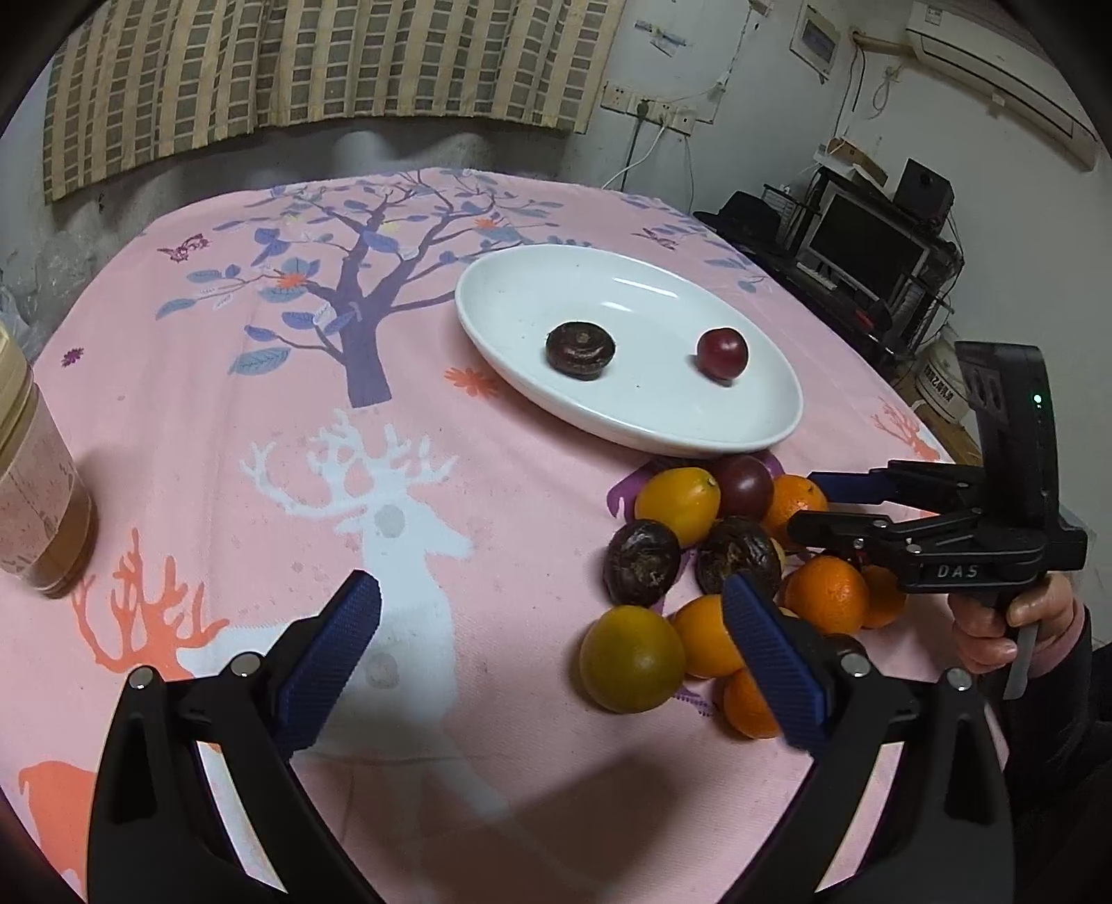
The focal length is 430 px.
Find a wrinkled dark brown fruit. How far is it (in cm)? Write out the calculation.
Pixel: (579, 350)
Edges: (545, 341), (612, 357)
Apparent size = √((612 − 545)² + (357 − 341)²) = 69 px
True size ≈ 4.2 cm
Distance from the camera = focal length × true size ÷ apparent size = 430 × 4.2 ÷ 69 = 26.2 cm
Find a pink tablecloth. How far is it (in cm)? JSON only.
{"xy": [279, 432], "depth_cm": 19.0}
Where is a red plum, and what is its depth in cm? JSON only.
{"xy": [721, 353], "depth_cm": 28.6}
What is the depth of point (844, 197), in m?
1.07
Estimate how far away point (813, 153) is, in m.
1.12
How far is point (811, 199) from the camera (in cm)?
118.3
